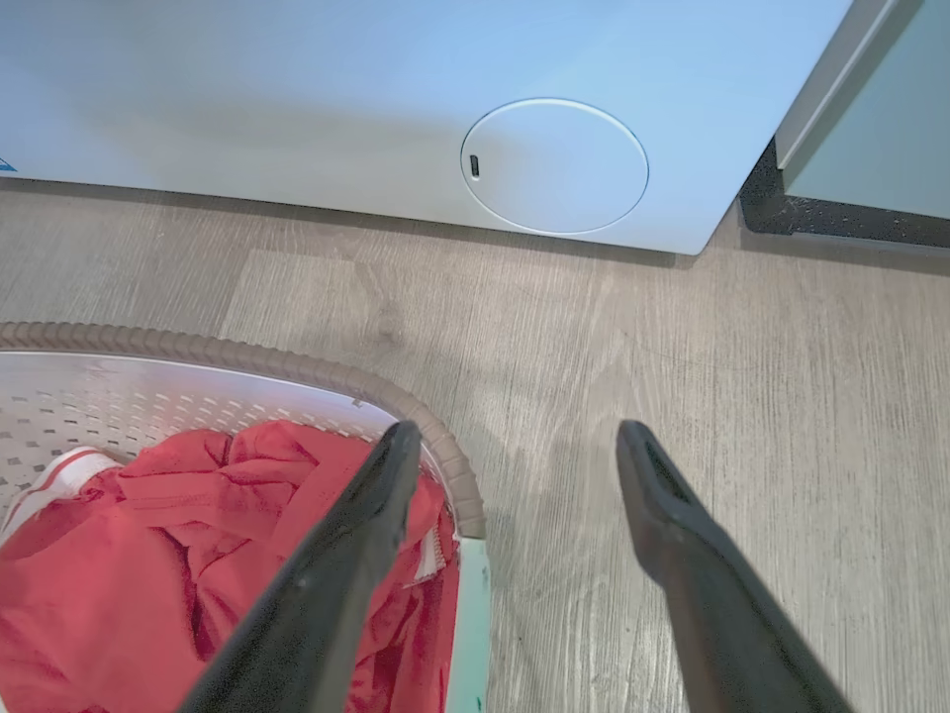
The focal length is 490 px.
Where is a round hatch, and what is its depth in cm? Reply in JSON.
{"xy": [552, 164], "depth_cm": 27.7}
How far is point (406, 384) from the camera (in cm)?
34.4
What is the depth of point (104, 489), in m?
0.27
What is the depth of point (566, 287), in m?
0.37
